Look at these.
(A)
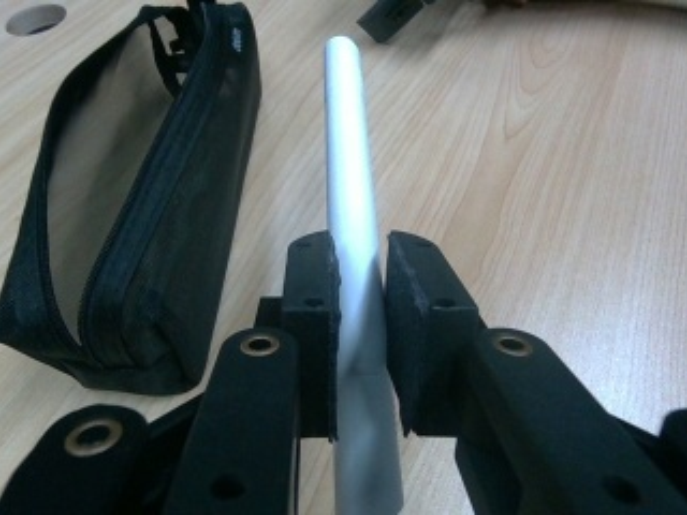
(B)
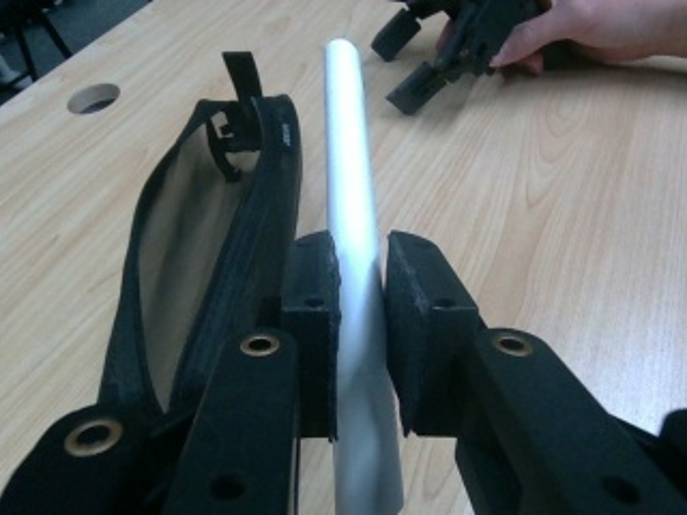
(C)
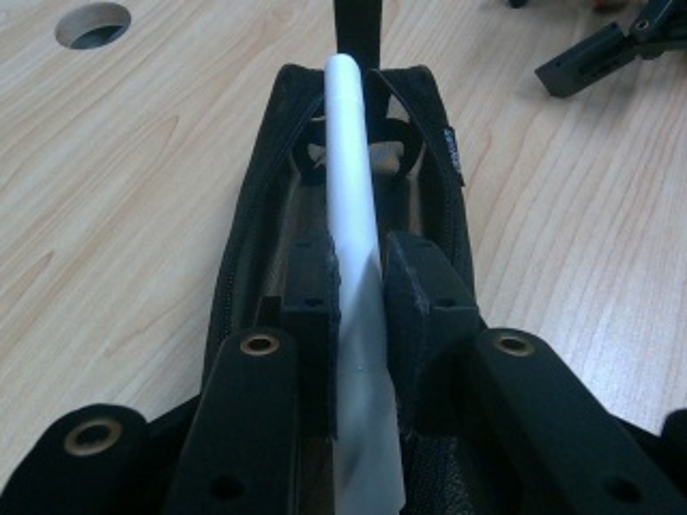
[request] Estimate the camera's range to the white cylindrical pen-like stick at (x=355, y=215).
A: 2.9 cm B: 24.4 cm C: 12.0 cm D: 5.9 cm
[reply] C: 12.0 cm
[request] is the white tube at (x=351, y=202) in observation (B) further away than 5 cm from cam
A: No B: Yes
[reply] B: Yes
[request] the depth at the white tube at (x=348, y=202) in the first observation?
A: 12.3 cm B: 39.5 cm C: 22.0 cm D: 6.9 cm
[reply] A: 12.3 cm
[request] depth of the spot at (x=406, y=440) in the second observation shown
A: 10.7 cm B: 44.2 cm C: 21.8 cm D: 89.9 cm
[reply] C: 21.8 cm
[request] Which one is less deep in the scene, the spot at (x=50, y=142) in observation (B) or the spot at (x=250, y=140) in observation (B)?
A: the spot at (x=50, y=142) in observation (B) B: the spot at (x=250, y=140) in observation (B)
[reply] B: the spot at (x=250, y=140) in observation (B)
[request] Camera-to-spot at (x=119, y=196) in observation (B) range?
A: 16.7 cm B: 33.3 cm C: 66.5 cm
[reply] B: 33.3 cm
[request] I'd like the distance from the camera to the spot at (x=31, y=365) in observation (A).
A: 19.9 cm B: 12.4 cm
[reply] A: 19.9 cm
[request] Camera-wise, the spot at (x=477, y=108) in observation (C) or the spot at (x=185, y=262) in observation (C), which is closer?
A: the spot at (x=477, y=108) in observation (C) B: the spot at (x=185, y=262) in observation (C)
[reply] B: the spot at (x=185, y=262) in observation (C)
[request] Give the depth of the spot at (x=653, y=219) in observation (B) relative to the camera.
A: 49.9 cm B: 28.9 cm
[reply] B: 28.9 cm
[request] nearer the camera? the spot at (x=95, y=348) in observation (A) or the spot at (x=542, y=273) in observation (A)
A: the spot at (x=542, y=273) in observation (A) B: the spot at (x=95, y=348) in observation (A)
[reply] B: the spot at (x=95, y=348) in observation (A)
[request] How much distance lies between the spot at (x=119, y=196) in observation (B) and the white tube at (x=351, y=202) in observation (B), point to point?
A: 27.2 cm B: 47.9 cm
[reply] A: 27.2 cm
